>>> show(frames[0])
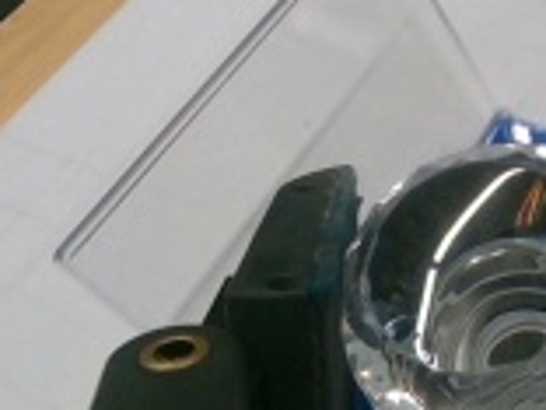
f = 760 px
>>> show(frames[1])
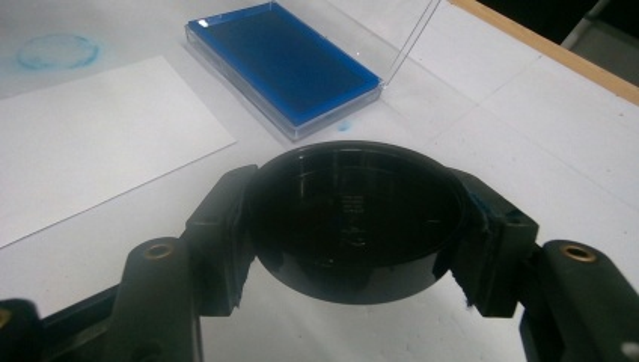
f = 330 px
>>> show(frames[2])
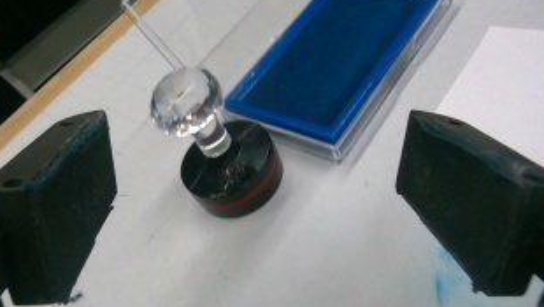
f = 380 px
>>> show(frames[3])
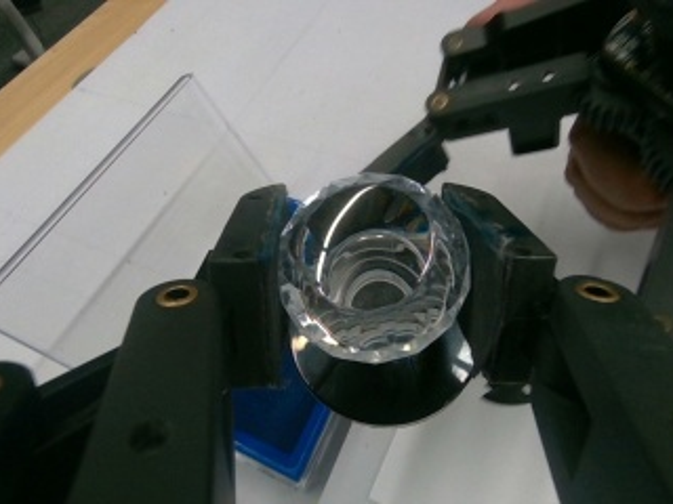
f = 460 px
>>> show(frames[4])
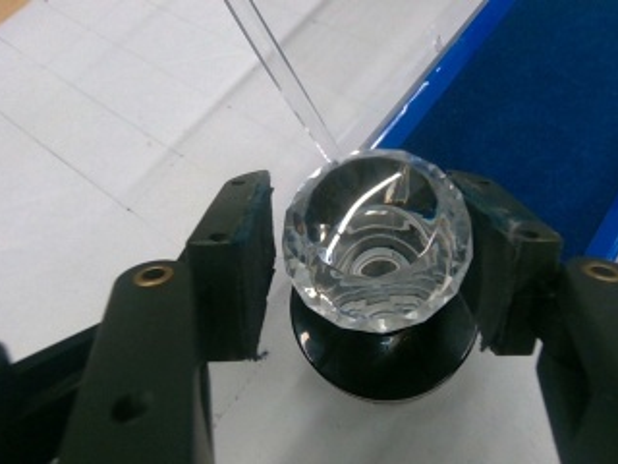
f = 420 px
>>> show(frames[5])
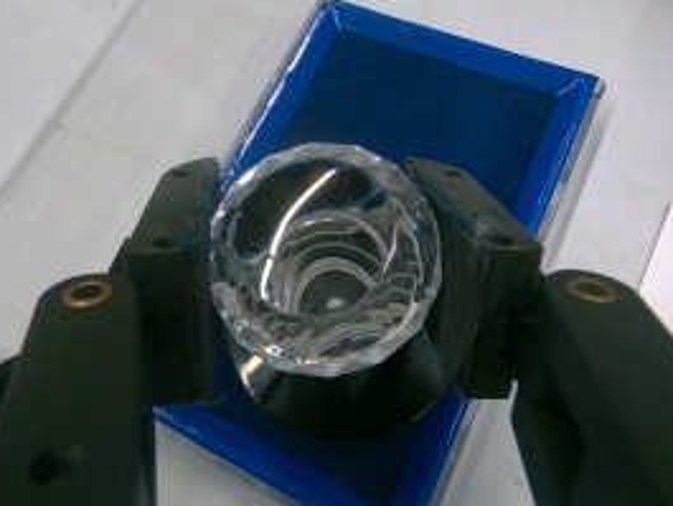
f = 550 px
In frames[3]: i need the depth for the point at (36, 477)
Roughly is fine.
Approx. 0.06 m

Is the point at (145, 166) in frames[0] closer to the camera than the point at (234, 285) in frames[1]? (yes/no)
No

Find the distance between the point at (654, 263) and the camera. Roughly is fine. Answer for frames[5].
Approx. 0.16 m

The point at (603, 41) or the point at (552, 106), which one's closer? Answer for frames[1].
The point at (552, 106)

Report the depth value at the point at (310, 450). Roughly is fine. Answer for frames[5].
Approx. 0.13 m

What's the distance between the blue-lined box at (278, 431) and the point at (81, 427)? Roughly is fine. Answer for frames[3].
Approx. 0.15 m

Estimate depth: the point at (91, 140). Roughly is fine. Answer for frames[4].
Approx. 0.19 m

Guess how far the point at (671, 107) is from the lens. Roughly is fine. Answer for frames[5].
Approx. 0.17 m

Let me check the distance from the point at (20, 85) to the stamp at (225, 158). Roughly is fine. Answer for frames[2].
Approx. 1.59 m

